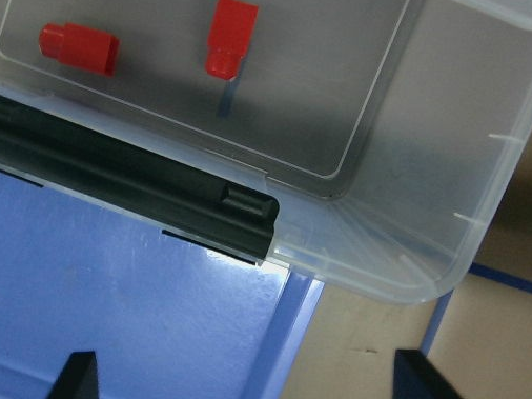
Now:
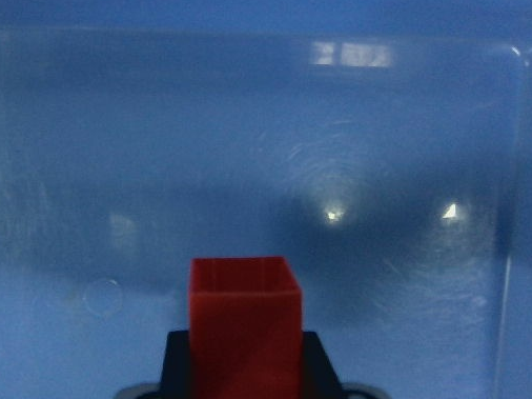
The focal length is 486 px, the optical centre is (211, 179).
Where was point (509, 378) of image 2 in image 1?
[250, 381]
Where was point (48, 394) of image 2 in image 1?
[35, 306]
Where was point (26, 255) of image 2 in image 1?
[50, 240]
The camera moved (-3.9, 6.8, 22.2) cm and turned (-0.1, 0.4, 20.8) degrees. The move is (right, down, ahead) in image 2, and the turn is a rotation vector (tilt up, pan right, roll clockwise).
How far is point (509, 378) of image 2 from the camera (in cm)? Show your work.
Match in image 1: (250, 381)
Lens distortion: small
Corrected for the turn = (250, 381) rotated by (0.1, -0.4, -20.8) degrees = (316, 353)
Disparity in x = 316 - 509 = -193 px
Pixels from centre = 316 - 211 = 105 px
Depth = (focal length × move right - pixels from centre × move ahead) / disparity = (486 × (-3.9) - 105 × 22.2) / (-193) = (-1895.4 - 2331) / (-193) = -4226.4 / (-193) = 21.9 cm
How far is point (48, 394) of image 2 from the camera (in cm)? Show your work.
Match in image 1: (35, 306)
Lens distortion: small
Corrected for the turn = (35, 306) rotated by (0.1, -0.4, -20.8) degrees = (88, 360)
Disparity in x = 88 - 48 = 40 px
Pixels from centre = 88 - 211 = -123 px
Depth = (focal length × move right - pixels from centre × move ahead) / disparity = (486 × (-3.9) - (-123) × 22.2) / 40 = (-1895.4 - (-2730.6)) / 40 = 835.2 / 40 = 20.9 cm
